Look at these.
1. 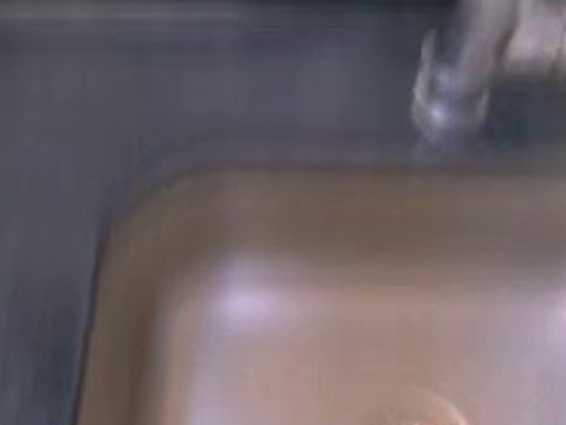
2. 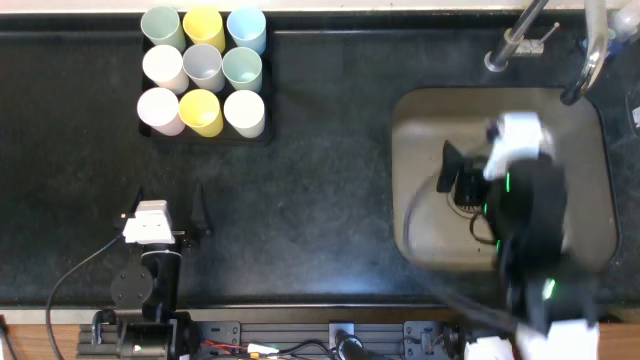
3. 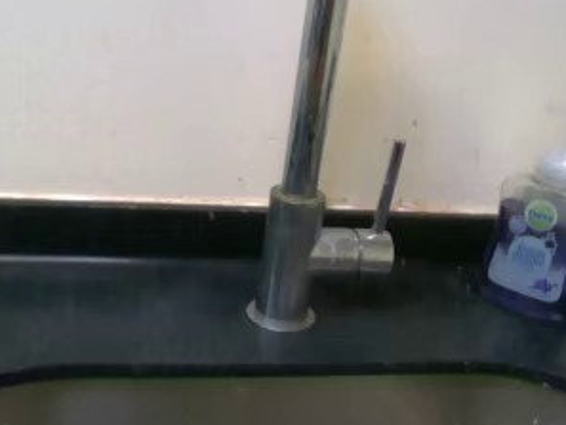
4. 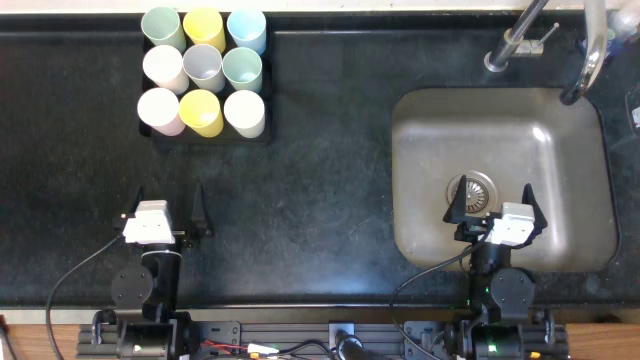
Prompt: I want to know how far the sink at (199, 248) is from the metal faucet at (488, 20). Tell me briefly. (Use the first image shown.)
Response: I get 0.209 metres.

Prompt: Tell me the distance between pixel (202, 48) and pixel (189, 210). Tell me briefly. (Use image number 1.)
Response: Around 0.124 metres.

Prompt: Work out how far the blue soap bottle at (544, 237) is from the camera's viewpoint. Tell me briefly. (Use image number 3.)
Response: I'd say 0.477 metres.

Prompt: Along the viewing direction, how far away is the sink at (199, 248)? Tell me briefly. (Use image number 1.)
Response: That's 0.390 metres.

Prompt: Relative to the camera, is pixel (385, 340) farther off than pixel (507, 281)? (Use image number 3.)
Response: No

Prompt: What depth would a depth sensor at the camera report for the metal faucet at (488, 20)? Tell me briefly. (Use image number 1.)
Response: I'd say 0.352 metres.

